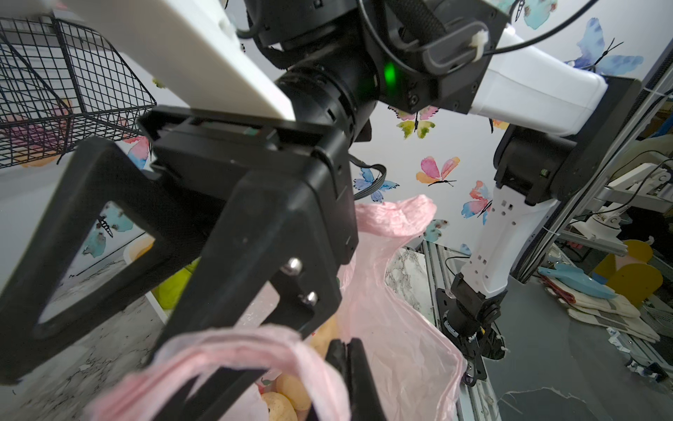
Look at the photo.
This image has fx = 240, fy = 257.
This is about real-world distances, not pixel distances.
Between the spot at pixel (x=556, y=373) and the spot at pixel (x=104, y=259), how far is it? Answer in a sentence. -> Measured point to point, the spot at pixel (x=104, y=259) and the spot at pixel (x=556, y=373) are 98.6 cm apart.
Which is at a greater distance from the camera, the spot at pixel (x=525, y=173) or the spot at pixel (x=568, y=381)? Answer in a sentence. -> In this photo, of the spot at pixel (x=525, y=173) and the spot at pixel (x=568, y=381), the more distant one is the spot at pixel (x=568, y=381).
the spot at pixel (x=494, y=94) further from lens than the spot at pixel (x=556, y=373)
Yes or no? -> no
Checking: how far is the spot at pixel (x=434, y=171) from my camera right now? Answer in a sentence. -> From where the picture was taken, the spot at pixel (x=434, y=171) is about 69.7 cm away.
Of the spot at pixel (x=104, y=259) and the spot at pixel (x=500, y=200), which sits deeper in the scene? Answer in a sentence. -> Measured from the camera, the farther of the spot at pixel (x=104, y=259) and the spot at pixel (x=500, y=200) is the spot at pixel (x=104, y=259).
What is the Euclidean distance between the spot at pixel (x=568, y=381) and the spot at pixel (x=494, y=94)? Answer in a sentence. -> The spot at pixel (x=568, y=381) and the spot at pixel (x=494, y=94) sit about 62.8 cm from each other.
